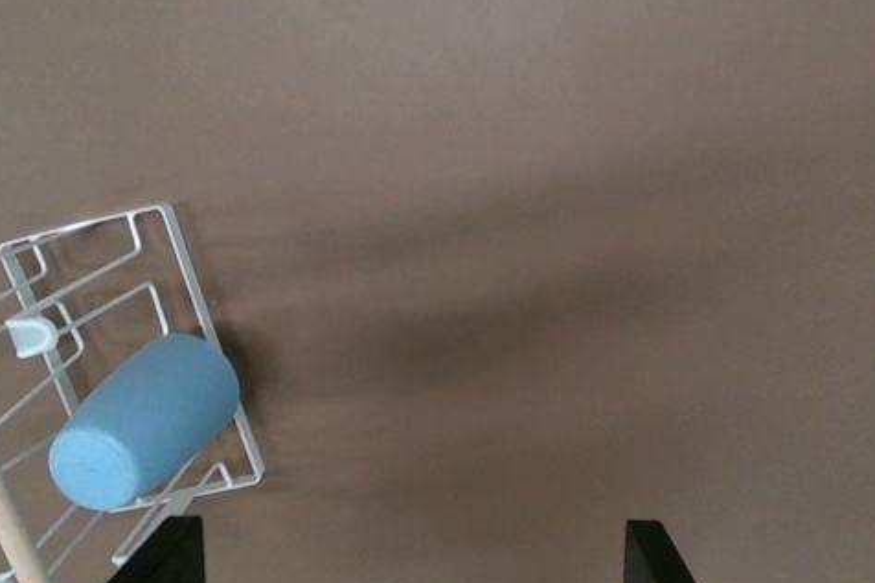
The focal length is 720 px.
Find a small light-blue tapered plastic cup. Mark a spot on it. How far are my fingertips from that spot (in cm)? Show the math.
Where the fingertips would meet: at (418, 531), depth ≈ 16.4 cm
Small light-blue tapered plastic cup: at (173, 392), depth ≈ 45.3 cm
Forward = object depth - fingertip depth = 45.3 - 16.4 = 28.9 cm
Right of the fingertips ≈ -17.5 cm
Down from the fingertips ≈ 2.1 cm
Total distance = √(forward² + right² + down²) = √(28.9² + (-17.5)² + 2.1²) = 33.9 cm
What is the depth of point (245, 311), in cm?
53.3
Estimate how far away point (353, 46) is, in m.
0.478
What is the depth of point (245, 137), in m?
0.498
